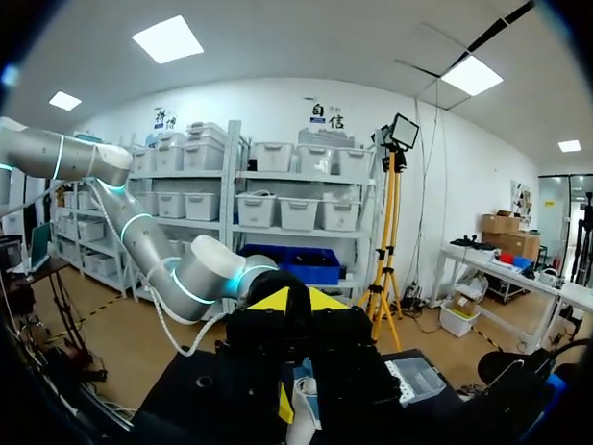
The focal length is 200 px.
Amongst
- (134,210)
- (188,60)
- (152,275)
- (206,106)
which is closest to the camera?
(152,275)

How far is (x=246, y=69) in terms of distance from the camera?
174.6cm

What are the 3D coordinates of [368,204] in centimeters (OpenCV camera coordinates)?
(69.3, -17.4, 186.3)

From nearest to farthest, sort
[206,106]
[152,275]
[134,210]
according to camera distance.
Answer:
[152,275] < [134,210] < [206,106]

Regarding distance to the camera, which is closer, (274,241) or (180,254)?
(180,254)

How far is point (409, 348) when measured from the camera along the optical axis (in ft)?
4.29

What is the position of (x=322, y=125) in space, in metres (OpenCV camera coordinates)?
(0.273, -1.029, 1.971)

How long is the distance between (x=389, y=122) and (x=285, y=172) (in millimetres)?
1481

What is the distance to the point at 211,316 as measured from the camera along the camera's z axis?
1.53 m

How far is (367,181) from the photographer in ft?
4.86

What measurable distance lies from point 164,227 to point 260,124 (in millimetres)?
1551

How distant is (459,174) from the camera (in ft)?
6.71

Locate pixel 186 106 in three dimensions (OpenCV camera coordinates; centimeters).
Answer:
(-135.1, -140.6, 191.7)

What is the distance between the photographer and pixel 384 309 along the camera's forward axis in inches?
53.19

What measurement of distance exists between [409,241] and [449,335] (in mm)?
1202

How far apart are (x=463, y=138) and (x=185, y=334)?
402.5 centimetres

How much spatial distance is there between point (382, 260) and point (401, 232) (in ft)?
2.96

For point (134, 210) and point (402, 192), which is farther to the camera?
point (402, 192)

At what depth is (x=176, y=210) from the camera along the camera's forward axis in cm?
156.7

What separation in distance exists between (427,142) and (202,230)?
110.44 inches

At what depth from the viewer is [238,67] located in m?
1.69

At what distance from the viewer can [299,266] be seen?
1.48 meters

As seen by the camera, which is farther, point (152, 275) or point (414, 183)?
point (414, 183)
